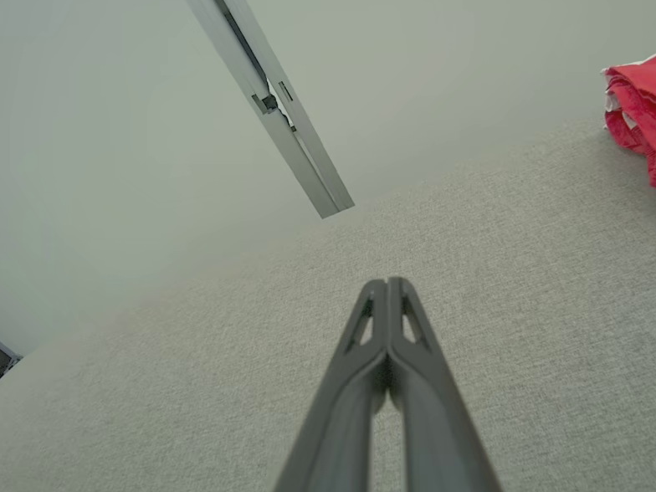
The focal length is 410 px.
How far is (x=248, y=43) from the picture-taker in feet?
2.30

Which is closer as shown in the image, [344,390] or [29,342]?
[344,390]

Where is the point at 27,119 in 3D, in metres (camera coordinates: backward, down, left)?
(-0.811, -0.232, 0.549)

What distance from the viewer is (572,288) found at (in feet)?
0.76

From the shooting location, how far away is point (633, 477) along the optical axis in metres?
0.15

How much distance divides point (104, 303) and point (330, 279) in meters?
0.87

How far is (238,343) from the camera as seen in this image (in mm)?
358

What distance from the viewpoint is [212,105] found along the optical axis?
29.67 inches

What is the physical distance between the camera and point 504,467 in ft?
0.58

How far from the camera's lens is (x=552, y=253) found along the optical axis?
261mm

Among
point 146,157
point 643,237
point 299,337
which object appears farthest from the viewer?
point 146,157

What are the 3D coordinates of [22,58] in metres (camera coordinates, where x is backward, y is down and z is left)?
(-0.752, -0.320, 0.519)

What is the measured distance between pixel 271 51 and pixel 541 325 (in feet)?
2.07

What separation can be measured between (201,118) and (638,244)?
2.343ft

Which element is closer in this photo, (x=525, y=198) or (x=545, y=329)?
(x=545, y=329)

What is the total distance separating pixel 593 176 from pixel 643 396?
0.20 meters

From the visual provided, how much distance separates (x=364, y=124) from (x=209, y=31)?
0.944ft

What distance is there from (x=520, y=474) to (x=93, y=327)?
0.58 metres

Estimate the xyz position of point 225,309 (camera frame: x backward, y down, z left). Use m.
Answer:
(-0.421, 0.063, 0.100)

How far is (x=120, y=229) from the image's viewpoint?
0.92 meters

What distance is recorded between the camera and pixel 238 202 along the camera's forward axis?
33.53 inches

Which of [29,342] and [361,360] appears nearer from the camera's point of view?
[361,360]

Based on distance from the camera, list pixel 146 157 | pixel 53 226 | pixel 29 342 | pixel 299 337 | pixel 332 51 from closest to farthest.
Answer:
pixel 299 337
pixel 332 51
pixel 146 157
pixel 53 226
pixel 29 342
